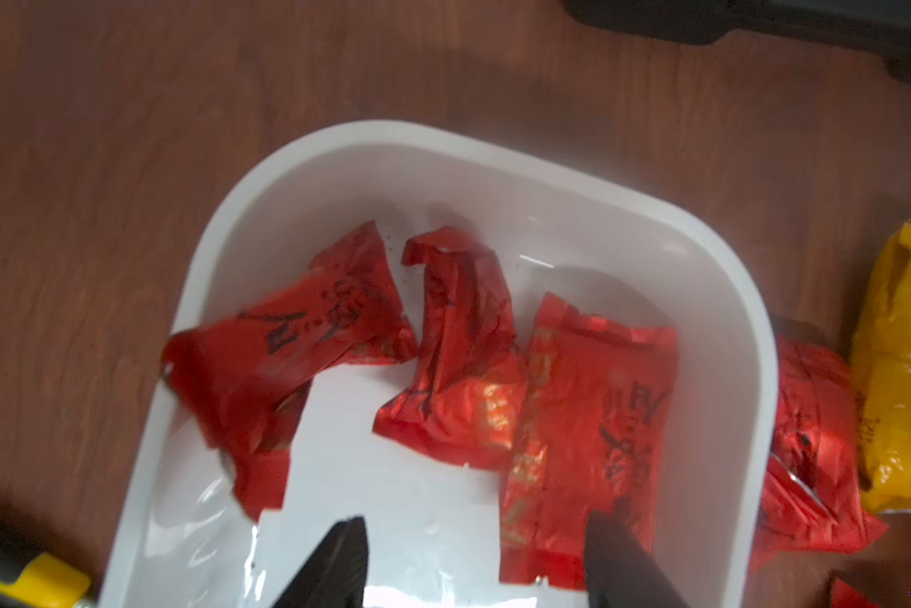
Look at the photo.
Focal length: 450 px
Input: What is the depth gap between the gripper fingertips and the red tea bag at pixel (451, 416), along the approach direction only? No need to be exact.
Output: 2 inches.
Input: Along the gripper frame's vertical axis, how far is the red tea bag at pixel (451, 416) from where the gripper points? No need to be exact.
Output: Down 1 inch.
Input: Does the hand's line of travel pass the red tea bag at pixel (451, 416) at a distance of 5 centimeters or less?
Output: Yep.
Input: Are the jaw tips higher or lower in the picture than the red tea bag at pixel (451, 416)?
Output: The jaw tips are lower in the picture.
